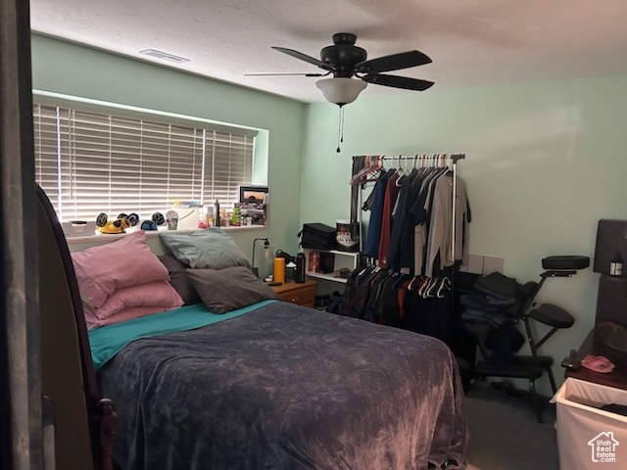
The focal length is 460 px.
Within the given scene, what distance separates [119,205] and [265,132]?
5.21 feet

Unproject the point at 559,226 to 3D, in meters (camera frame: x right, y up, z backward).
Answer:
(1.84, 0.06, -3.43)

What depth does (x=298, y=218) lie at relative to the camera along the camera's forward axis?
4.94 m

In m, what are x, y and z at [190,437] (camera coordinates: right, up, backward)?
(-0.53, -0.87, -1.98)

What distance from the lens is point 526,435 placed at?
9.80ft

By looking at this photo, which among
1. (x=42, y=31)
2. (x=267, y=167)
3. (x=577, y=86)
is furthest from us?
(x=267, y=167)

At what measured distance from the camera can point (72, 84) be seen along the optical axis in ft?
10.1

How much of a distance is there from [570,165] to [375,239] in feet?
5.06

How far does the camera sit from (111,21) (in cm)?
251

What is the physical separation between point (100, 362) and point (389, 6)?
2.26 metres

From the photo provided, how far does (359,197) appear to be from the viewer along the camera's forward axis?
14.2 feet

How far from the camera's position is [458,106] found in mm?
3824

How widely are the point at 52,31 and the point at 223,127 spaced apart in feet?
5.55

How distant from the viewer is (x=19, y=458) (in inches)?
15.2

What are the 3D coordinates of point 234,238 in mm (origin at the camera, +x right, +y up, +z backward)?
(-733, -32, -4281)

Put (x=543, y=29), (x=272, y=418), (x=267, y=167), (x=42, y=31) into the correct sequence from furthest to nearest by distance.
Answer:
(x=267, y=167) → (x=42, y=31) → (x=543, y=29) → (x=272, y=418)

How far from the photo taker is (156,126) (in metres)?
3.79

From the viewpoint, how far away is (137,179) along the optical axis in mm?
3723

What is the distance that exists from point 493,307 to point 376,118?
1989 millimetres

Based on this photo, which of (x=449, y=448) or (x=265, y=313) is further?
(x=265, y=313)

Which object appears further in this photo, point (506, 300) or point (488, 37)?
point (506, 300)

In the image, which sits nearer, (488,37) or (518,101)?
(488,37)

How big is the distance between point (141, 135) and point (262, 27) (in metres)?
1.67
